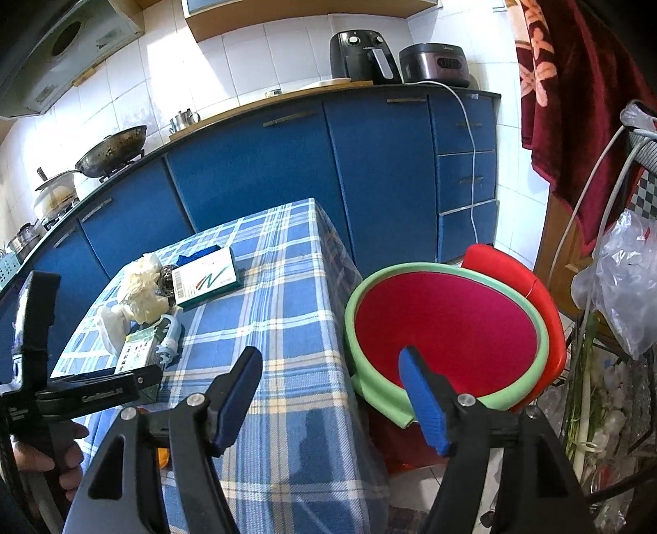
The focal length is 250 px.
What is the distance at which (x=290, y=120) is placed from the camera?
0.59m

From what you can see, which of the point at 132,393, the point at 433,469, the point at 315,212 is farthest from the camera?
the point at 433,469

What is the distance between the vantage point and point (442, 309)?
376mm

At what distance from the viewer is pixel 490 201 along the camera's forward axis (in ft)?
3.13

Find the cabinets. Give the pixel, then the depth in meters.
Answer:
[287,173], 0.670 meters

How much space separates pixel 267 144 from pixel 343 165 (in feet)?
0.79

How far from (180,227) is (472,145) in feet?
3.62

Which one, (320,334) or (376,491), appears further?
(320,334)

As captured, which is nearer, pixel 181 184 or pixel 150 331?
pixel 150 331

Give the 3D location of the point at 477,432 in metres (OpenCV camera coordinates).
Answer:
(0.045, 0.045, 0.057)

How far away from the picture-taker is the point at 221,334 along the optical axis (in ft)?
0.79

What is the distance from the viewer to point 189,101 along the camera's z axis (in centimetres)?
78.5

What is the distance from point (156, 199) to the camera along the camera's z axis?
0.58 m

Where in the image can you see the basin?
(447,329)

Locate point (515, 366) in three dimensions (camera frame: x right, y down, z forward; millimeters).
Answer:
(242, 105, 248)

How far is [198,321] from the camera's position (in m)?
0.27

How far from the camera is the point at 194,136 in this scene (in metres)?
0.52

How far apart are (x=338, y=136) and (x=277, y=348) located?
66.4 cm

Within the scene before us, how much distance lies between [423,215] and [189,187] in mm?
819
